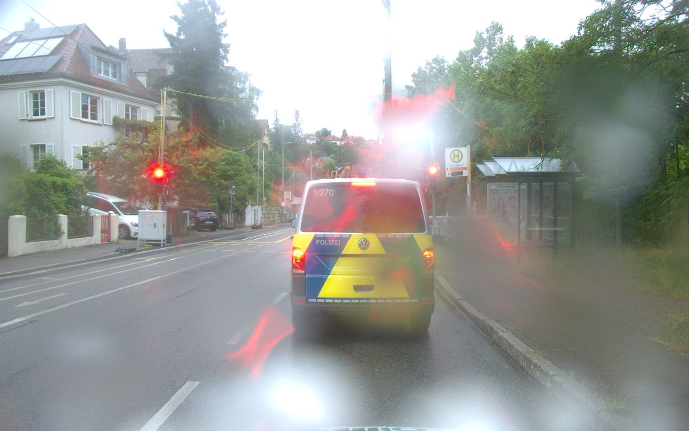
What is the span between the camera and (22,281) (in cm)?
1219

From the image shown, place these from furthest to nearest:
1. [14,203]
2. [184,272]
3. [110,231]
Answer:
[110,231]
[14,203]
[184,272]

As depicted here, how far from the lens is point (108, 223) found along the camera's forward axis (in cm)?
2657

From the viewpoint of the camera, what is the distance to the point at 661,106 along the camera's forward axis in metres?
12.5

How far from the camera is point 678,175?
1737 cm

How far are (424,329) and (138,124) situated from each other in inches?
1363

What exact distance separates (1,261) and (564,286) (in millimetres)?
14841

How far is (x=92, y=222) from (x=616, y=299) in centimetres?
1874

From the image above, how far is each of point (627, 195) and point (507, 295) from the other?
9.77 meters

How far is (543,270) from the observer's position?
12771 mm

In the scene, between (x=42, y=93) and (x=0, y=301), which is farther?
(x=42, y=93)

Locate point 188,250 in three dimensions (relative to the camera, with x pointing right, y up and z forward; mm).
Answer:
(-5905, -1362, 21238)

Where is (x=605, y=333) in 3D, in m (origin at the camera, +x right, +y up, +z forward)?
(2.97, -1.35, 6.72)

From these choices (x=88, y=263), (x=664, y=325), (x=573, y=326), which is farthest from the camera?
(x=88, y=263)

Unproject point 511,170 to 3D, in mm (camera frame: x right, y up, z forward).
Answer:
(4280, 1065, 15400)

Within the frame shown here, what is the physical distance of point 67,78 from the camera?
1310 inches

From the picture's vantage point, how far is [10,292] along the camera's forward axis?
34.5ft

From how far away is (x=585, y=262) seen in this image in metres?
12.5

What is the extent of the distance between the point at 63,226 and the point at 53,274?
6609 mm

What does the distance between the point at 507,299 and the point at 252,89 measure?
56448 mm

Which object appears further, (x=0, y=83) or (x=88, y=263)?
(x=0, y=83)

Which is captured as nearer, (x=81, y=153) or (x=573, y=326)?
(x=573, y=326)

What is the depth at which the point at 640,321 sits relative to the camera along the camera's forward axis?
774 cm
